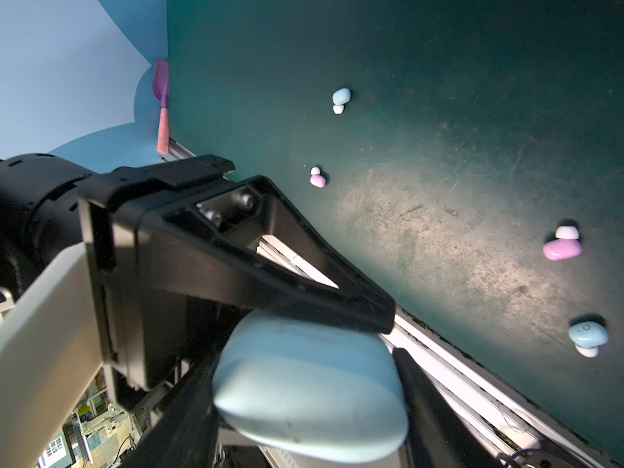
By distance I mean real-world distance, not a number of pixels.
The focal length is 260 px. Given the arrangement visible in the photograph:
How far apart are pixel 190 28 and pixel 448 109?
0.490m

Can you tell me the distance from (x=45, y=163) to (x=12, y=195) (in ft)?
0.077

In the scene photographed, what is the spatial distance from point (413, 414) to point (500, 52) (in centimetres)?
25.7

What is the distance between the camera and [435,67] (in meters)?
0.242

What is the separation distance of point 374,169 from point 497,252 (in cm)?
13.9

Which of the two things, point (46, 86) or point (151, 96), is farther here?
point (151, 96)

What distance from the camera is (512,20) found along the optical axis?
203 millimetres

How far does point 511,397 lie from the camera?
277 millimetres

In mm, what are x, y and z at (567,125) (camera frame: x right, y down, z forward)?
(188, -75, 202)

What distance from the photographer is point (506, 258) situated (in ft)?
0.815

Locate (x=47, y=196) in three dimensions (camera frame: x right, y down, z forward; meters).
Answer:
(-0.125, -0.016, 0.115)

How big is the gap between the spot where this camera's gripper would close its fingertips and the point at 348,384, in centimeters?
2.9

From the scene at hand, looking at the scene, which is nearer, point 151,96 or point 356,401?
point 356,401

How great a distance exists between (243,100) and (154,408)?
1.361 ft

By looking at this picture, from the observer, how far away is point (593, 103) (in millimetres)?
191

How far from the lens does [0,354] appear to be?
62mm

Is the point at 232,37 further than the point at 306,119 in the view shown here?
Yes

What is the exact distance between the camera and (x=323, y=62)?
1.013 feet

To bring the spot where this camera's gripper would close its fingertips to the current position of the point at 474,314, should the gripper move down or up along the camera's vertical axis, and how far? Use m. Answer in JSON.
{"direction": "down", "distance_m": 0.029}

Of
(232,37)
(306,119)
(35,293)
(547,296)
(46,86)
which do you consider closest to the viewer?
(35,293)

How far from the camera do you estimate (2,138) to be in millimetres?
449

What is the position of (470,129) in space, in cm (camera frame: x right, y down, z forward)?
(13.9, -8.7, 23.8)

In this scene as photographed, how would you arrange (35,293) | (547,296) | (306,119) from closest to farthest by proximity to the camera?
(35,293), (547,296), (306,119)

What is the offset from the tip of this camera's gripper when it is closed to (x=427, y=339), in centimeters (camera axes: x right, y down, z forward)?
(13.7, 6.6, 21.9)

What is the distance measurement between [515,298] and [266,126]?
14.11 inches

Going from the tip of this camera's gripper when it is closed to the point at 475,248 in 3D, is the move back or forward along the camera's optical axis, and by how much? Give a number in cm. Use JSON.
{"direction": "forward", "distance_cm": 16.4}

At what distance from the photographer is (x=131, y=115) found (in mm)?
577
